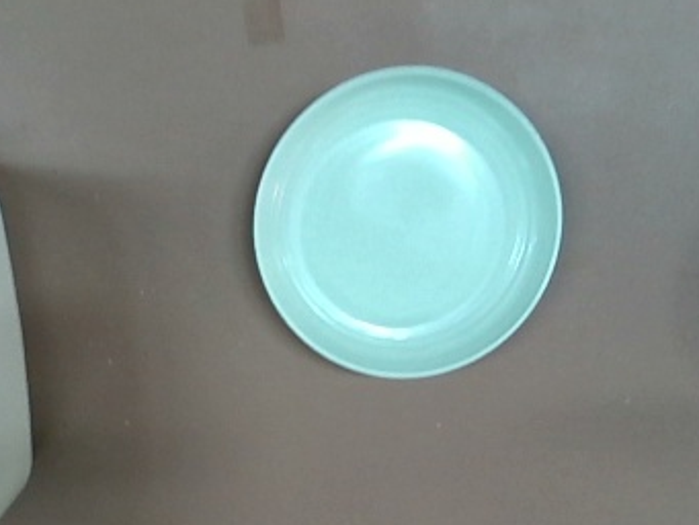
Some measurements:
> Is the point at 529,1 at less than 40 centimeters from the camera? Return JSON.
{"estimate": false}
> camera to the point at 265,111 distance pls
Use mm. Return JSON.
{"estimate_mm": 530}
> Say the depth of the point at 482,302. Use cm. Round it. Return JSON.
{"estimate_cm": 55}
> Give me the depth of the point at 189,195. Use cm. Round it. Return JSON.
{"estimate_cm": 53}
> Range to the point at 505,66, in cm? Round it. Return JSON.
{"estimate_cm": 54}
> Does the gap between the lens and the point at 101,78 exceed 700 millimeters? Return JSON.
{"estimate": false}
